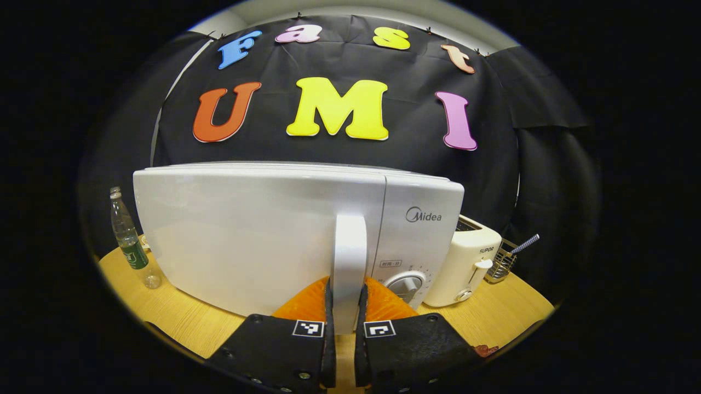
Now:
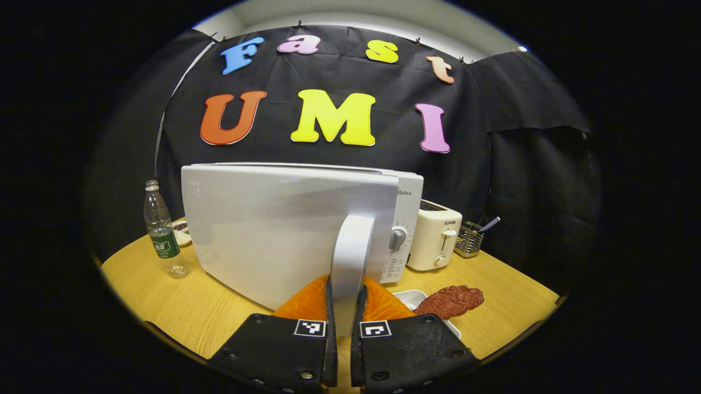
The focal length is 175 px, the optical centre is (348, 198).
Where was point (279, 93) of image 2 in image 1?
[275, 84]
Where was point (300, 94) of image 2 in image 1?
[298, 83]
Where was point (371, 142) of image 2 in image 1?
[383, 135]
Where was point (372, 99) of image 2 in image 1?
[383, 87]
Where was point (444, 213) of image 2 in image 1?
[480, 234]
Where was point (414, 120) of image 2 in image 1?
[434, 110]
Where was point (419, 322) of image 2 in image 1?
on the gripper
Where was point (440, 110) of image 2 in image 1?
[464, 101]
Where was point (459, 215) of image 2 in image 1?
[498, 238]
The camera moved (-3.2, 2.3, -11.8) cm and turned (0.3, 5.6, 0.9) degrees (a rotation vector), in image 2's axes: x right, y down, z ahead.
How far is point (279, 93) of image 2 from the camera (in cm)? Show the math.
Same point in image 1: (275, 84)
Lens distortion: too large to triangulate
Depth ≈ 56.0 cm
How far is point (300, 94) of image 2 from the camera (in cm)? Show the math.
Same point in image 1: (298, 83)
Lens distortion: too large to triangulate
Depth ≈ 58.2 cm
